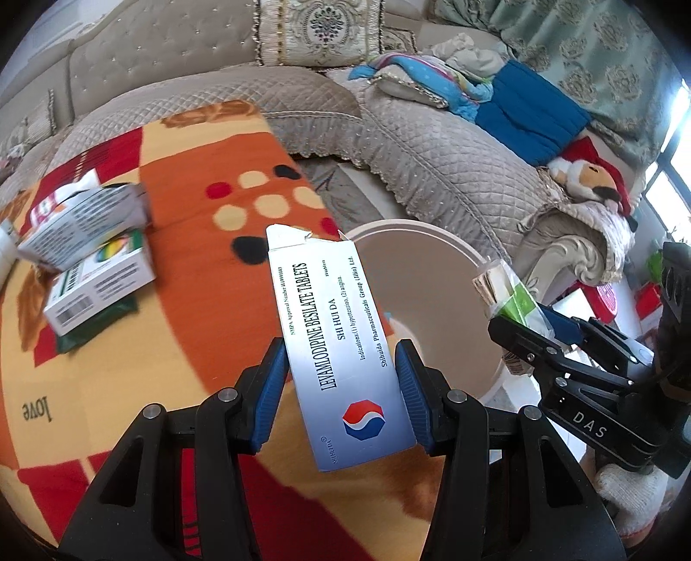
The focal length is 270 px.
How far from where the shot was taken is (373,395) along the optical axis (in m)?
0.104

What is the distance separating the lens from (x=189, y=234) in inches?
8.08

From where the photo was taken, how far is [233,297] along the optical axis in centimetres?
18.1

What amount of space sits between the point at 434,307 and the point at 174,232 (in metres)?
0.409

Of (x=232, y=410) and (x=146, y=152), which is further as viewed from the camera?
(x=146, y=152)

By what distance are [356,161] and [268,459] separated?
3.820 feet

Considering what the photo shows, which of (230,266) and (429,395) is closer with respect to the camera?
(429,395)

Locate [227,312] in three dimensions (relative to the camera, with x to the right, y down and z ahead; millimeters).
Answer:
(-80, 21, 175)

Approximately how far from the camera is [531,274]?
0.556 metres

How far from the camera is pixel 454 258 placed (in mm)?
364

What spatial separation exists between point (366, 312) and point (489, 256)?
2.047 feet

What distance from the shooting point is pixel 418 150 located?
2.512 ft

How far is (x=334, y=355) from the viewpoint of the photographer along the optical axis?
10.9cm

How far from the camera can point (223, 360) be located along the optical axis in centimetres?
15.6

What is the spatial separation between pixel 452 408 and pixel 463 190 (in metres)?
0.716

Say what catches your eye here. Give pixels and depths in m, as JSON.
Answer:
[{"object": "patterned blanket", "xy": [181, 311], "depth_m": 0.168}, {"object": "tablet box", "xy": [340, 345], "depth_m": 0.112}, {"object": "pale round bin", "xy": [436, 268], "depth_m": 0.392}, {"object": "quilted beige sofa", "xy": [432, 143], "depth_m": 0.717}]

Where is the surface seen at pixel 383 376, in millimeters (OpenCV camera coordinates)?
(18, 41, 108)

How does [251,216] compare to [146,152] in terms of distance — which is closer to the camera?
[251,216]
